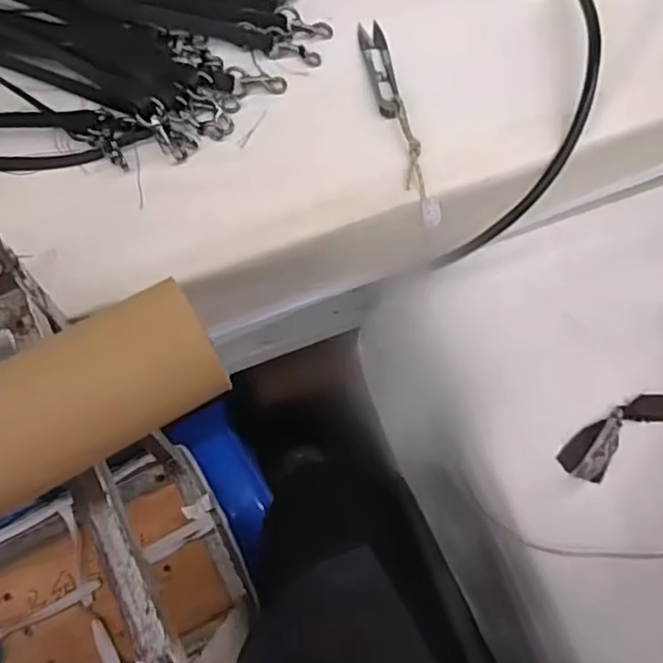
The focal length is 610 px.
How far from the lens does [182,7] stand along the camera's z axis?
511 mm

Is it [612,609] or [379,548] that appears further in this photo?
[379,548]

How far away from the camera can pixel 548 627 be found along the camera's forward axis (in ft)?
1.598

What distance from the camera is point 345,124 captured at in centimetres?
49.6

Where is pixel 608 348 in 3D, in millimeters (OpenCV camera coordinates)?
(262, 16, 574)

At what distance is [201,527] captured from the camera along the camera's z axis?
2.428 feet

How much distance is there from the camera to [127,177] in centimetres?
46.4

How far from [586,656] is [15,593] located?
652 mm

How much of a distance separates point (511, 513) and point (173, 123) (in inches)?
16.29

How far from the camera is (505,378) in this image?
57.0cm

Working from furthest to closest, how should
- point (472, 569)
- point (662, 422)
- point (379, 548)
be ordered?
point (379, 548)
point (472, 569)
point (662, 422)

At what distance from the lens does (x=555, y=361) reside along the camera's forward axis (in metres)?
0.575

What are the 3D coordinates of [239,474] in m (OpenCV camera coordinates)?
(-0.125, 0.195, 0.817)

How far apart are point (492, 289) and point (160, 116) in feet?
1.175

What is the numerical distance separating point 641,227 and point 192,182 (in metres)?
0.469

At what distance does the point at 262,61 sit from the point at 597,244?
0.388m

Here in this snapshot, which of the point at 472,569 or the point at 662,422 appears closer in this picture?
the point at 662,422

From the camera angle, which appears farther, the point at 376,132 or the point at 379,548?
the point at 379,548

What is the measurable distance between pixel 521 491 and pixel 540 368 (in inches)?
4.99

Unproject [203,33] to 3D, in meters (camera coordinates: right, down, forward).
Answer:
(-0.107, -0.248, 0.516)

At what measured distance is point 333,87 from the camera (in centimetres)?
50.7

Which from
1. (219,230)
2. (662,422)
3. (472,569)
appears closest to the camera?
(219,230)

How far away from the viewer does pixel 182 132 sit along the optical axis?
473 mm
